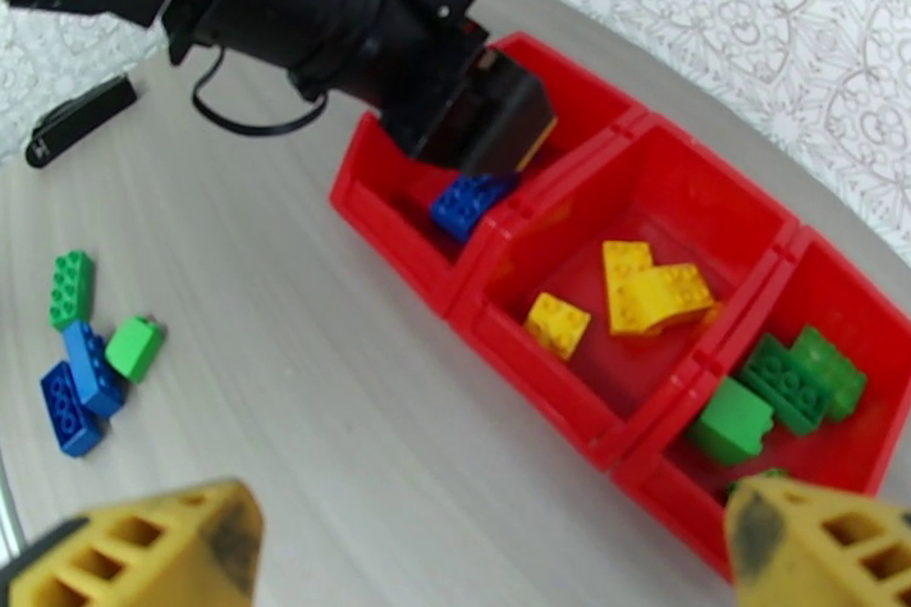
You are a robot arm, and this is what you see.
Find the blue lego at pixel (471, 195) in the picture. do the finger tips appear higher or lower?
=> lower
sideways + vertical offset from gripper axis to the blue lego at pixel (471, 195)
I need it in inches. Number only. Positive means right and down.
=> -0.9, 1.7
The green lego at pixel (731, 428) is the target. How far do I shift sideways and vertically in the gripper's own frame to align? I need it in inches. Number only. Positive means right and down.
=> 4.8, 4.6
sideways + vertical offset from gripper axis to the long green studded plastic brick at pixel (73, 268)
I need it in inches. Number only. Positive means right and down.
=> -13.4, 2.7
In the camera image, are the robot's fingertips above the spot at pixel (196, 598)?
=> yes
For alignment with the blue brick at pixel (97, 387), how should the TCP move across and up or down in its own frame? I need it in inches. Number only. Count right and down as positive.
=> -10.2, 4.2
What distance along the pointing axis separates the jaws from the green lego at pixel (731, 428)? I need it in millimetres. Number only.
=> 129
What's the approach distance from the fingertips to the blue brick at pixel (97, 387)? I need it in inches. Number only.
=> 5.1
